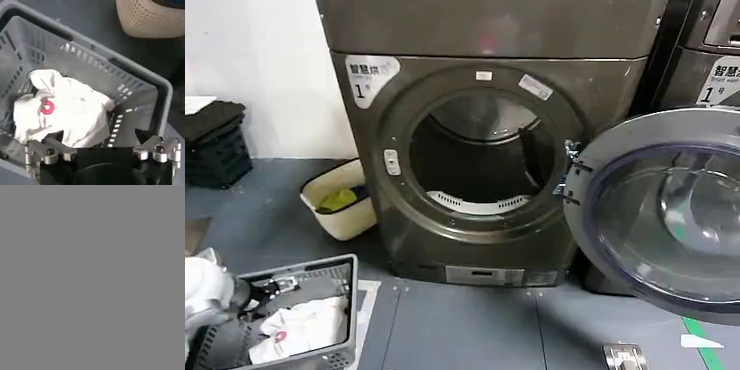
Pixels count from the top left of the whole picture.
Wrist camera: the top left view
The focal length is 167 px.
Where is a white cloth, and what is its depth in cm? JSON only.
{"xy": [63, 113], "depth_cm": 50.7}
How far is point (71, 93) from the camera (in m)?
0.529
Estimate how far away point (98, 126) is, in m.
0.532
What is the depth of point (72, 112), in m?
0.514
